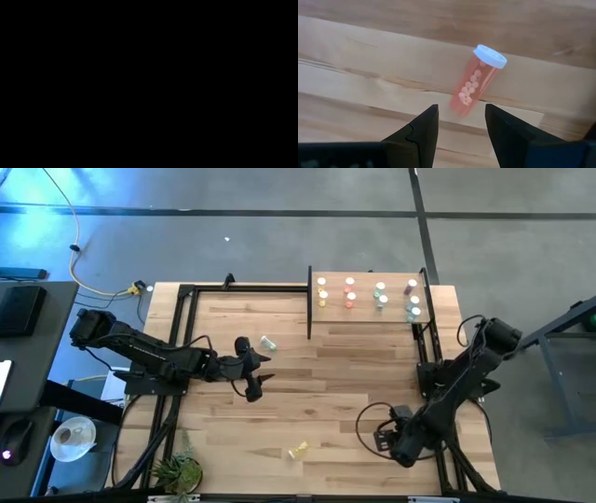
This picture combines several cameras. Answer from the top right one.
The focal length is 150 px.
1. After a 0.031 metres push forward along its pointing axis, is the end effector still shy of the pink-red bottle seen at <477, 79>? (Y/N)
Y
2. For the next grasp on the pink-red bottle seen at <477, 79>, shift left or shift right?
Right
